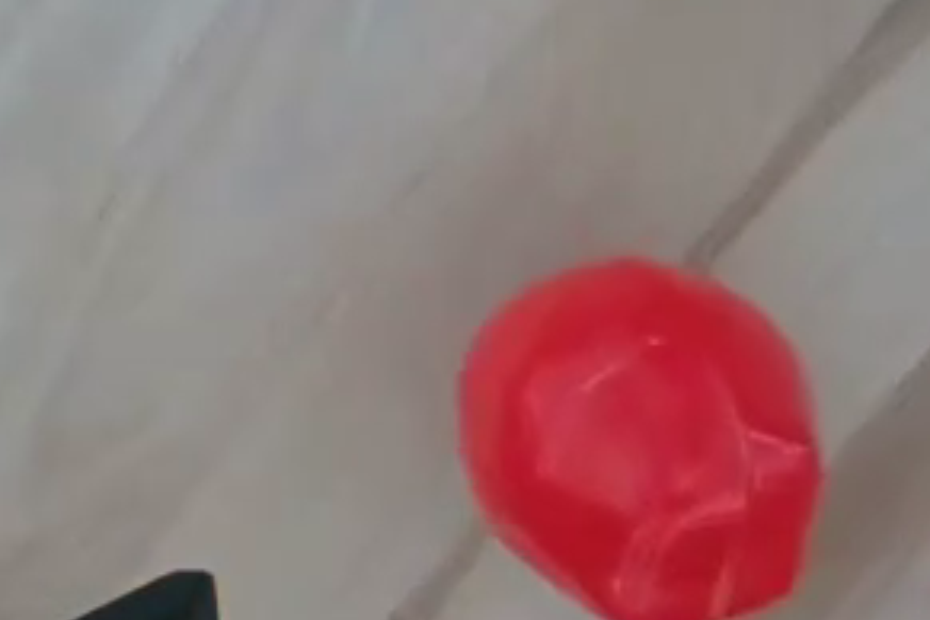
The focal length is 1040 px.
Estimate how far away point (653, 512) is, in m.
0.151
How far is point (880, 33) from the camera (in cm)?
18.3
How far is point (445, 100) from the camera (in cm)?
18.8
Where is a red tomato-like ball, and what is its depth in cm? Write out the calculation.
Position in the image: (647, 468)
Opposite edges: (475, 481), (810, 414)
Size in the image = √((810 - 475)² + (481 - 414)²) = 342 px
True size ≈ 5.2 cm
Distance = focal length · true size / size in the image = 1040 · 5.2 / 342 = 15.8 cm
